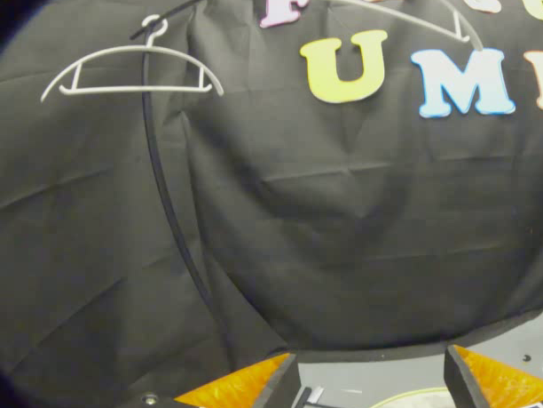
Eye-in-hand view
<question>How far does the camera sit from pixel 293,28? [centimeters]</question>
<answer>96.8</answer>
<question>How far does the camera sit from the black cloth wall located at 369,230? [centimeters]</question>
<answer>95.0</answer>
<question>How far does the camera sit from pixel 420,375? [centimeters]</question>
<answer>90.4</answer>
<question>How far does the camera sit from pixel 176,254? [centimeters]</question>
<answer>104.0</answer>
<question>How far does the camera sit from pixel 159,291? [centimeters]</question>
<answer>95.5</answer>
<question>How far does the camera sit from pixel 146,353? [centimeters]</question>
<answer>85.0</answer>
